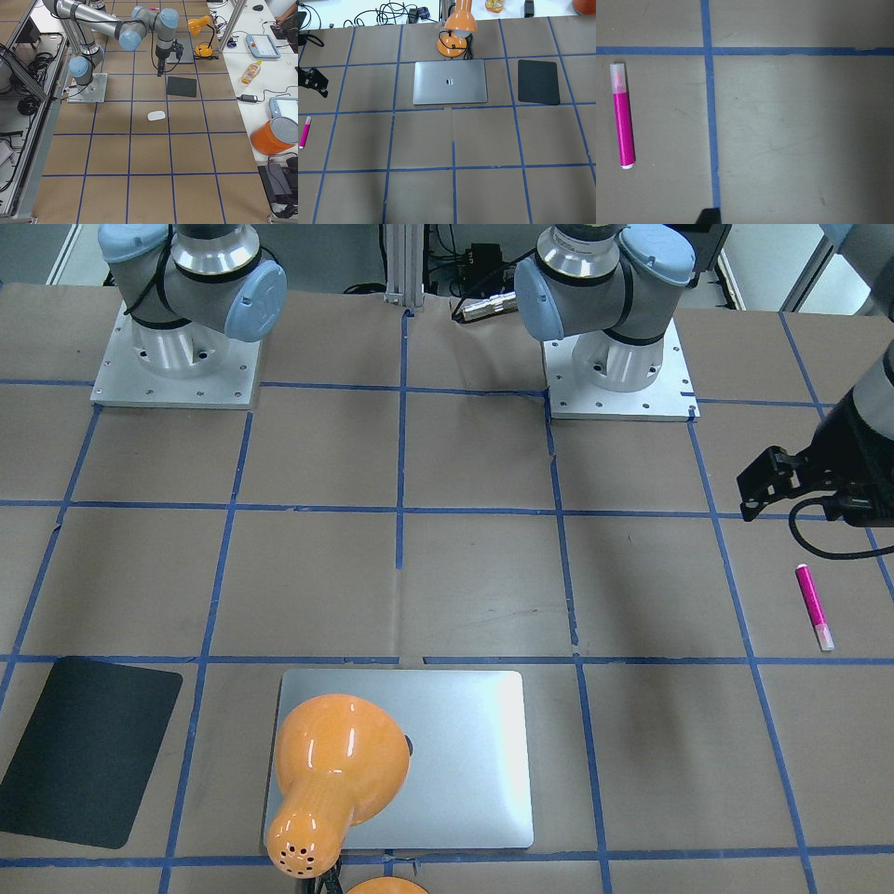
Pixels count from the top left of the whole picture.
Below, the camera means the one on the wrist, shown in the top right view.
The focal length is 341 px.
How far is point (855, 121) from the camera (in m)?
0.42
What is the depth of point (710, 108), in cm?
42.5
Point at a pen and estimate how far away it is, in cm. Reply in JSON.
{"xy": [624, 116], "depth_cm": 42.2}
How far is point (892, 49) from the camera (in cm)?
40.7
